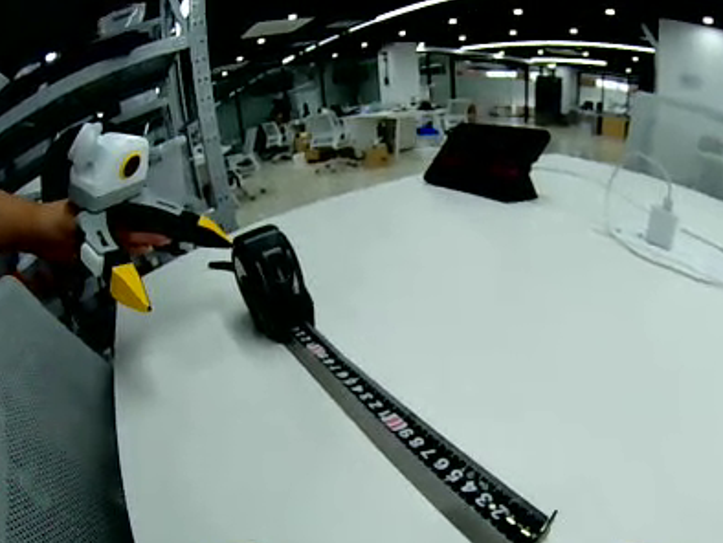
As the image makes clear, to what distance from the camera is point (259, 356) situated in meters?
0.298

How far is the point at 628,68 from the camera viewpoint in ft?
13.606

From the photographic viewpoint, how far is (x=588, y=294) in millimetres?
305

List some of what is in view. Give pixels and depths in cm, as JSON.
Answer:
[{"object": "hook", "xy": [544, 532], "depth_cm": 12.4}, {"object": "dark tablet", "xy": [485, 155], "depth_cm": 64.1}, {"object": "black tape measure", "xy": [272, 279], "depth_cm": 30.2}]

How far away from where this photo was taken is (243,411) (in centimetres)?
24.4

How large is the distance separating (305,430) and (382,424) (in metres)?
0.051

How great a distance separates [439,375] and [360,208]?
1.310ft

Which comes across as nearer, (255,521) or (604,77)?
(255,521)

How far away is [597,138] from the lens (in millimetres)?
4519

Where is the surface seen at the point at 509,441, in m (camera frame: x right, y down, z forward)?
(0.079, 0.091, 0.185)

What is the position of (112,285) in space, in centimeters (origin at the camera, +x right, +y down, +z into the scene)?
(-20.3, -0.2, 27.1)

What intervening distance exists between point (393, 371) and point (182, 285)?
1.129 ft

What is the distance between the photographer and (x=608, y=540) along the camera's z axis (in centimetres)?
11.8

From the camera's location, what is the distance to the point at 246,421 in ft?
0.773

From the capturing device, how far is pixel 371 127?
4880 millimetres

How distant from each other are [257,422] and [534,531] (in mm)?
178

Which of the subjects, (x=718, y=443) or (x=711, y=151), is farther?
(x=711, y=151)

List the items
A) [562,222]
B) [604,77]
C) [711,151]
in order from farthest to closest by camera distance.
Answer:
[604,77]
[711,151]
[562,222]
